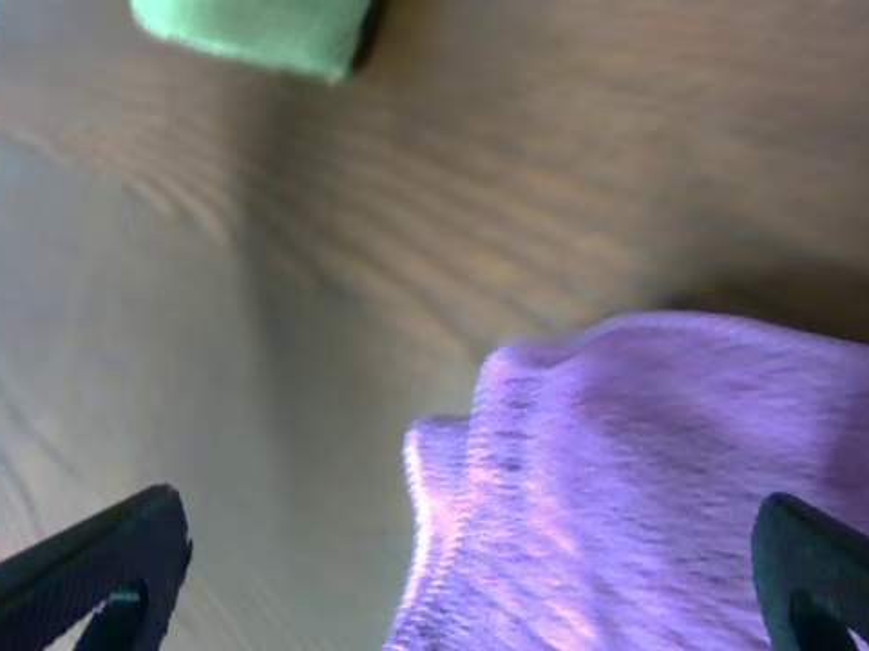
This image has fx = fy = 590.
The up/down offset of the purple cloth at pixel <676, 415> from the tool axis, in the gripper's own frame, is 0.3 centimetres up.
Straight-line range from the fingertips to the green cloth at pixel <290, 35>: 24.0 centimetres.
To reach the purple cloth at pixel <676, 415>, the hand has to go right.
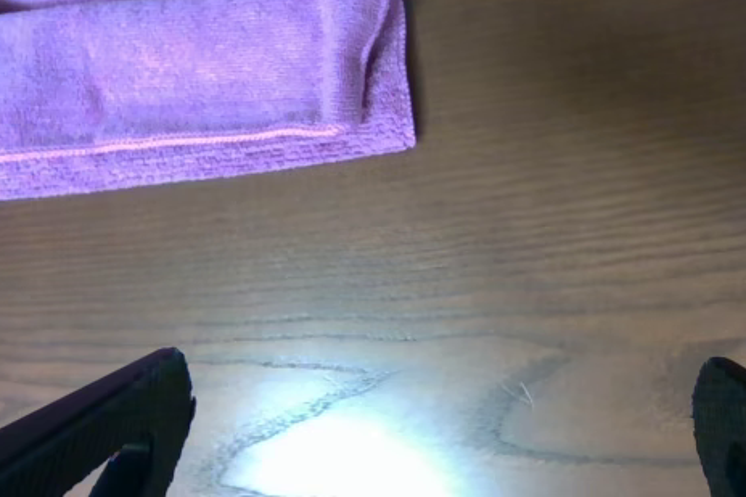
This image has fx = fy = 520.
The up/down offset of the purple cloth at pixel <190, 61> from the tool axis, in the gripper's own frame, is 3.0 centimetres up.
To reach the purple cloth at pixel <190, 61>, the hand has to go left.
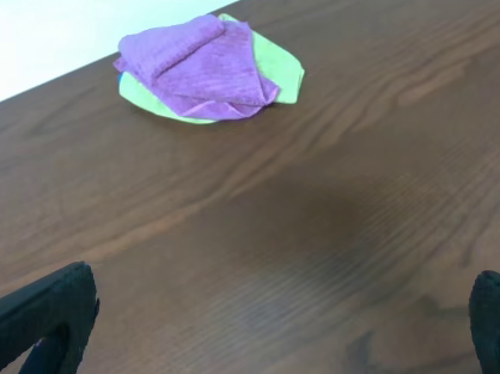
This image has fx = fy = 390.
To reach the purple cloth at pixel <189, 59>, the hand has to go left.
